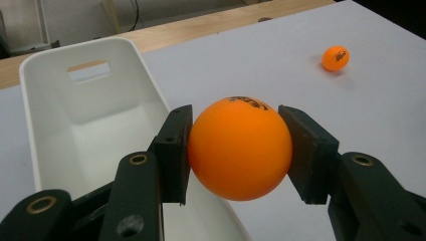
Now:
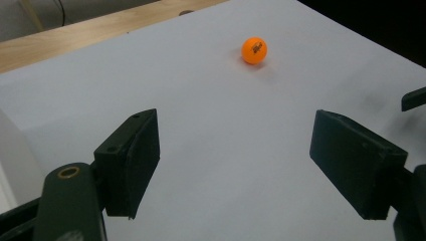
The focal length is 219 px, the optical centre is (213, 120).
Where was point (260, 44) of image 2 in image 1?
[344, 53]
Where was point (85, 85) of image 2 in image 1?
[185, 74]
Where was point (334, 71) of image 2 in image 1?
[417, 86]
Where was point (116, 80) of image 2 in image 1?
[209, 73]
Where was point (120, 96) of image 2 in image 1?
[213, 86]
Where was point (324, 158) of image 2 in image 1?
on the gripper
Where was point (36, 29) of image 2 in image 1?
[113, 27]
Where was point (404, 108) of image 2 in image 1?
out of view
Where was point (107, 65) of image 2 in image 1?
[201, 59]
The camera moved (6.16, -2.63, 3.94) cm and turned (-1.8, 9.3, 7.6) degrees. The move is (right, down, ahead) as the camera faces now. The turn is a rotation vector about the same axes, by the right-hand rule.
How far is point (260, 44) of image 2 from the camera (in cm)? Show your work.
Match in image 1: (344, 53)
Lens distortion: small
Without the rotation = (344, 53) rotated by (1.8, -9.3, -7.6) degrees = (291, 37)
Disparity in x = 291 - 260 = 31 px
Pixels from centre = 291 - 213 = 78 px
Depth = (focal length * move right - pixels from centre * move ahead) / disparity = (219 * 6.16 - 78 * 3.94) / 31 = (1349.04 - 307.32) / 31 = 1041.72 / 31 = 33.6 cm
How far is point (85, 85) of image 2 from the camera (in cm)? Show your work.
Match in image 1: (185, 74)
Lens distortion: small
Without the rotation = (185, 74) rotated by (1.8, -9.3, -7.6) degrees = (141, 72)
Disparity in x = 141 - 85 = 56 px
Pixels from centre = 141 - 213 = -72 px
Depth = (focal length * move right - pixels from centre * move ahead) / disparity = (219 * 6.16 - (-72) * 3.94) / 56 = (1349.04 - (-283.68)) / 56 = 1632.72 / 56 = 29.2 cm
